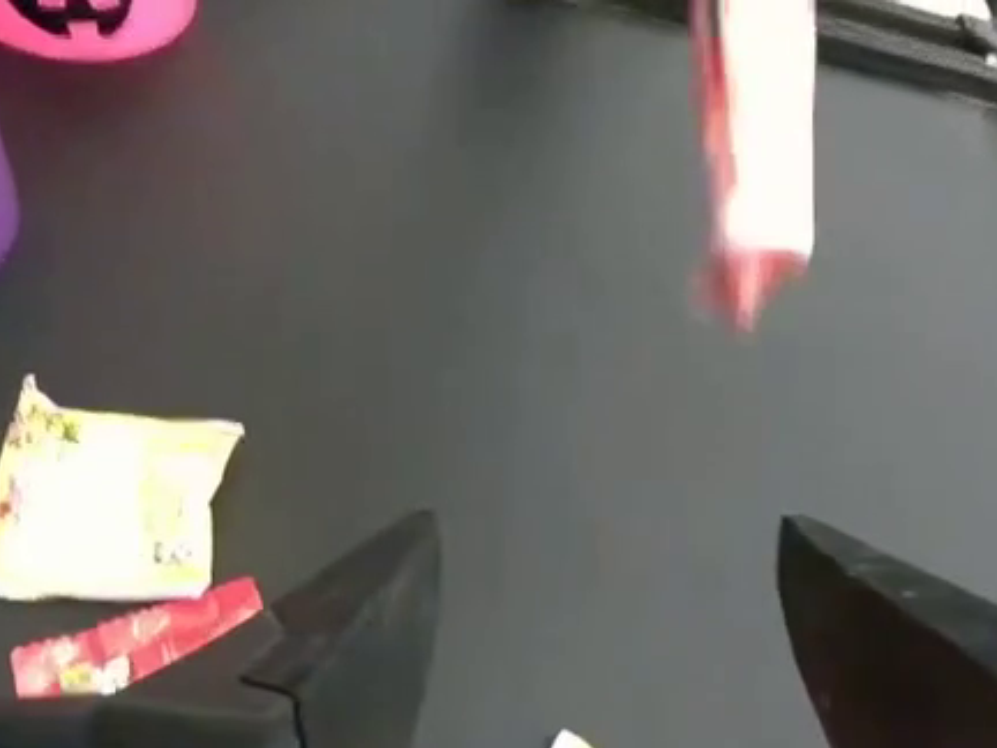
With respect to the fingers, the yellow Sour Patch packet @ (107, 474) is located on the left.
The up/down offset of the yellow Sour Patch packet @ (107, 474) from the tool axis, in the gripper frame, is 5.1 centimetres down.
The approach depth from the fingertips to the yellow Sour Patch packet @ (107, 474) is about 13.6 centimetres.
